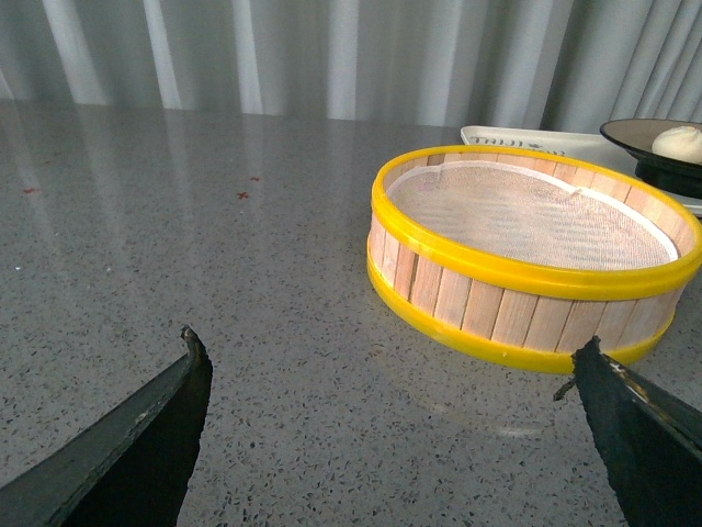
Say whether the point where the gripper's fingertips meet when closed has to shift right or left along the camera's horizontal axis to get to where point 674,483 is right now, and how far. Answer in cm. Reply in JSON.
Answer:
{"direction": "right", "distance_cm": 4.6}

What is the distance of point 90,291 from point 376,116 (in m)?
0.57

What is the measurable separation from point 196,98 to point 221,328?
0.60m

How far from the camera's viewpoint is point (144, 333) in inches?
10.35

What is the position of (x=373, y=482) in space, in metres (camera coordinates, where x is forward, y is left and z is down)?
(0.188, -0.010, 0.092)

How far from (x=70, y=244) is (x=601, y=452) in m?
0.39

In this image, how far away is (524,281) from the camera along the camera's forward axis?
223 millimetres

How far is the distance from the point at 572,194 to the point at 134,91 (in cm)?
72.6

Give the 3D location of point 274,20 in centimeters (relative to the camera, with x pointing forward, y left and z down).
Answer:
(66.3, 11.5, -38.0)

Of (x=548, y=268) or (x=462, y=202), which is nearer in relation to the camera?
(x=548, y=268)

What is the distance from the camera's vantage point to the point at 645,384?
0.273 feet

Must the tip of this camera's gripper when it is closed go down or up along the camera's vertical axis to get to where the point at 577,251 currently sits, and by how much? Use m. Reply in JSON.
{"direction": "up", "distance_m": 0.035}

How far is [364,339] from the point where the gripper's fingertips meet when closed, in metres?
0.17

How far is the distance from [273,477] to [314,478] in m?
0.02

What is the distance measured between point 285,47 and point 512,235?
533 mm

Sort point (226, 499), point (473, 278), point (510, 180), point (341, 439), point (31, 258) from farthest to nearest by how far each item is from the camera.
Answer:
point (510, 180), point (31, 258), point (473, 278), point (341, 439), point (226, 499)

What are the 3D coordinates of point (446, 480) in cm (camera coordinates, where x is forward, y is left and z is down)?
(19.0, -4.2, 9.2)

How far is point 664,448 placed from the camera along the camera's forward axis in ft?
0.24

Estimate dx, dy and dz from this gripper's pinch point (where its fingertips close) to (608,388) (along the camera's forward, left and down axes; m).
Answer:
(-0.014, -0.043, 0.002)

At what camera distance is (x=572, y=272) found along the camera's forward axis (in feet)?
0.72

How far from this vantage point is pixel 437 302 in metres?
0.26

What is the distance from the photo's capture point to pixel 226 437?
20.4 centimetres

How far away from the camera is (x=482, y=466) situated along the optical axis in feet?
0.65

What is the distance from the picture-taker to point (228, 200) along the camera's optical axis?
0.44 metres

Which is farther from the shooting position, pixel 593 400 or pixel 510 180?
pixel 510 180

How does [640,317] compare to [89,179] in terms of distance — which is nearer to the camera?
[640,317]

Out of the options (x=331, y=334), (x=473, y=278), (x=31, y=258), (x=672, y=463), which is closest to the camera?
(x=672, y=463)
